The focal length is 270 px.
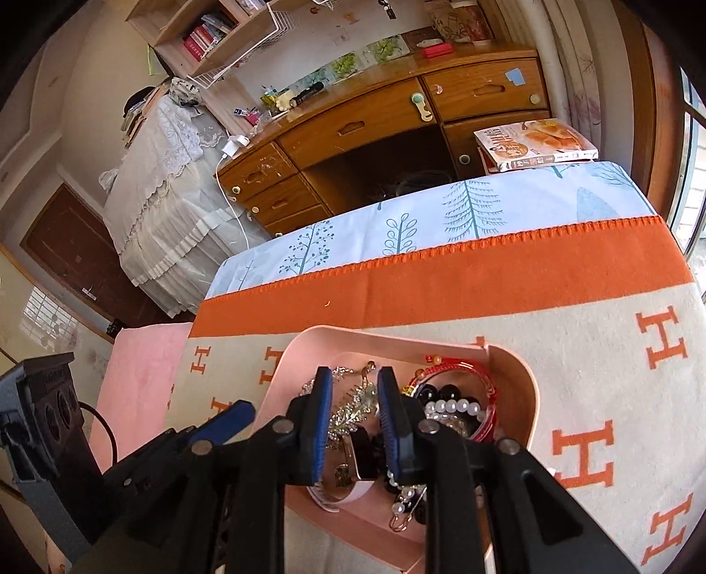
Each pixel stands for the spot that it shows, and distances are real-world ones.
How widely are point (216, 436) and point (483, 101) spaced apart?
832 mm

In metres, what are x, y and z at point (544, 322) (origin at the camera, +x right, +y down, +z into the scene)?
(0.134, 0.013, 0.156)

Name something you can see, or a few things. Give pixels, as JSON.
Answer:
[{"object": "pearl bracelet", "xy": [454, 409]}]

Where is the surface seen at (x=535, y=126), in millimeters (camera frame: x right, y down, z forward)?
(406, -397, 400)

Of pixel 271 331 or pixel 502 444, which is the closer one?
pixel 502 444

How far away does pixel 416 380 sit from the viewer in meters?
0.16

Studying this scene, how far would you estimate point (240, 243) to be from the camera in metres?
1.12

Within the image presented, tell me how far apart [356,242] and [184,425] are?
0.34 meters

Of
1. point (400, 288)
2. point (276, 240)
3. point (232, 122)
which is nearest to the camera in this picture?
point (400, 288)

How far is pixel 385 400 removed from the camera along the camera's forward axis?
0.10 meters

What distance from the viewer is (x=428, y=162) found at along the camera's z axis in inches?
33.14

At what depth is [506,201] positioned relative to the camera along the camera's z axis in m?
0.23

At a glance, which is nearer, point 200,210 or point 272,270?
point 272,270

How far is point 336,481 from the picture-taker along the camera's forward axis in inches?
6.53

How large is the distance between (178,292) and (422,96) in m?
1.75

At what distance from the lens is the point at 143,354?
0.84m

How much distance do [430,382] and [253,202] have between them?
1057 millimetres

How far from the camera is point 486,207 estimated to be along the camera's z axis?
9.31 inches
